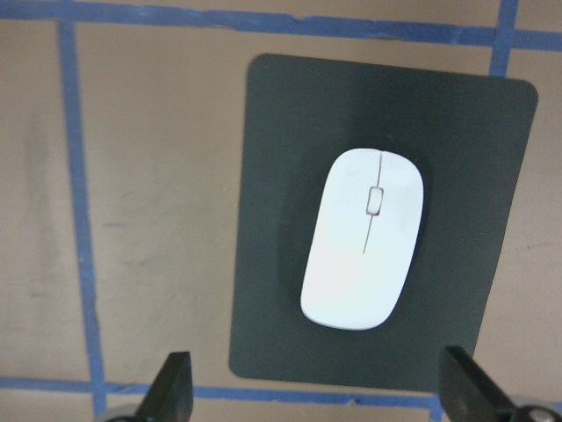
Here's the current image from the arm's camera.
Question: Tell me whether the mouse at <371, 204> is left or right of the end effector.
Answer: right

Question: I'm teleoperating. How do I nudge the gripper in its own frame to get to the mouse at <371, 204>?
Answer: right: 4.0 centimeters, up: 5.2 centimeters and forward: 8.5 centimeters

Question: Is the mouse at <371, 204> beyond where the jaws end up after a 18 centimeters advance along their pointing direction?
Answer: no

